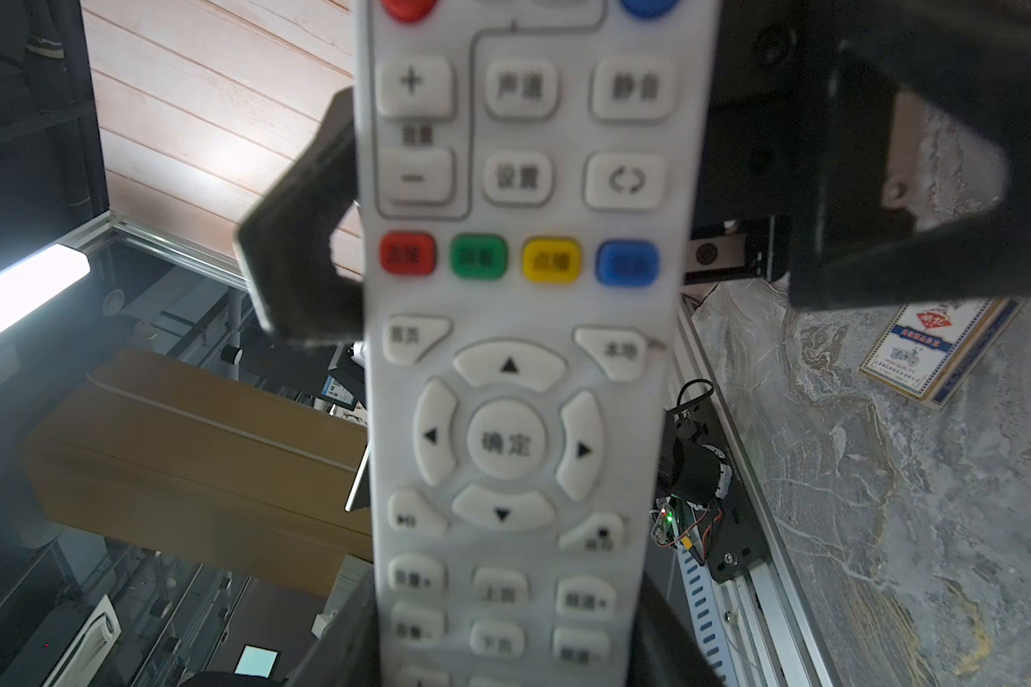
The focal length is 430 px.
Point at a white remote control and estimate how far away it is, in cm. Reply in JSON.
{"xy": [537, 71], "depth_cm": 6.0}
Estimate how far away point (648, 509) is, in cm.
7.3
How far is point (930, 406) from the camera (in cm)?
32.3
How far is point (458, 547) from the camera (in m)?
0.077
